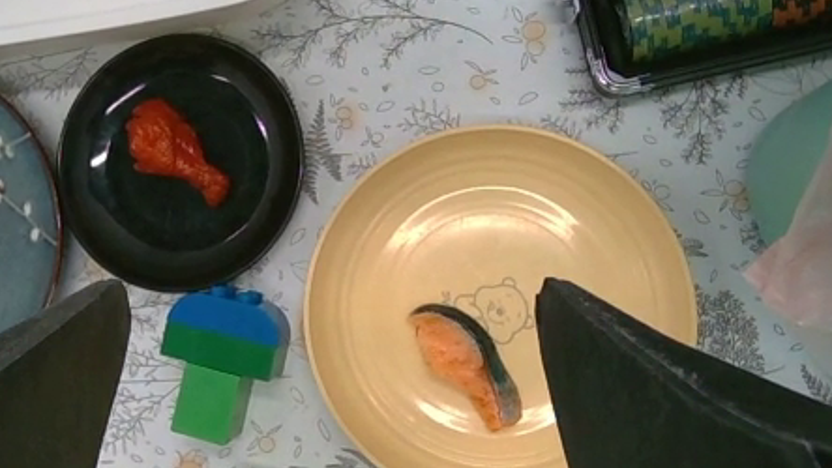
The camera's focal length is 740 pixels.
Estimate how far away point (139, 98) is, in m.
0.44
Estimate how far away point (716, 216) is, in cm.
38.9
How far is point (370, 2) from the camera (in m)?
0.43
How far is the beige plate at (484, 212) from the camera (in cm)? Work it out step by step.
Actual span ≈ 19.8 cm
Edge pixels: (371, 459), (607, 159)
Span in the image = √((607 - 371)² + (459 - 159)²) = 382 px
Distance = focal length · actual span / span in the image = 740 · 19.8 / 382 = 38.4 cm
